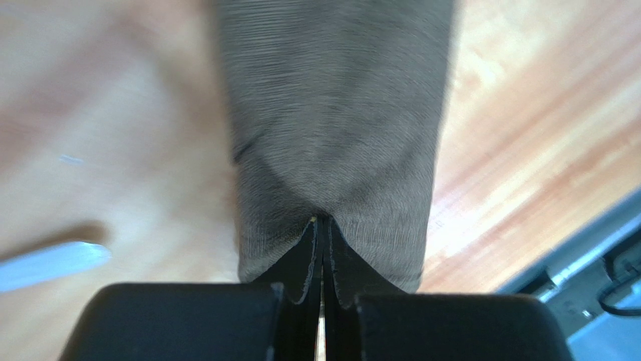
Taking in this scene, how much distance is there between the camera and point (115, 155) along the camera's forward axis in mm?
117

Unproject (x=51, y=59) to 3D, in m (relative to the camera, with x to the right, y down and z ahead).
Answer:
(-0.083, -0.038, 0.098)

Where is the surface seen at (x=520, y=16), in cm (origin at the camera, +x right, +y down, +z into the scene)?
(8.5, -7.3, 14.0)

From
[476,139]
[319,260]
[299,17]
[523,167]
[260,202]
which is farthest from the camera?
[523,167]

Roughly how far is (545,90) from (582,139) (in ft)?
0.177

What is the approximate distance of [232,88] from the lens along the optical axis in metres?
0.119

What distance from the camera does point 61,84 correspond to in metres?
0.102

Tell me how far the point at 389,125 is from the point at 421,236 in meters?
0.076

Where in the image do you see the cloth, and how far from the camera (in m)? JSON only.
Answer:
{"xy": [338, 113], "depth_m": 0.134}

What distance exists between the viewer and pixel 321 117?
0.435ft

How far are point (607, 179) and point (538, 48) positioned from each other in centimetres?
13.2

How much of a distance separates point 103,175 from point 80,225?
24 millimetres

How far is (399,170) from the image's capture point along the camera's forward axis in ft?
0.513

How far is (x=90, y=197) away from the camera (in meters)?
0.122

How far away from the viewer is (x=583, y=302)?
295 millimetres

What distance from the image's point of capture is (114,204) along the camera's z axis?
12.6cm

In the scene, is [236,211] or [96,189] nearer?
[96,189]

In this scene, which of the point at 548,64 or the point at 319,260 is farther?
the point at 548,64
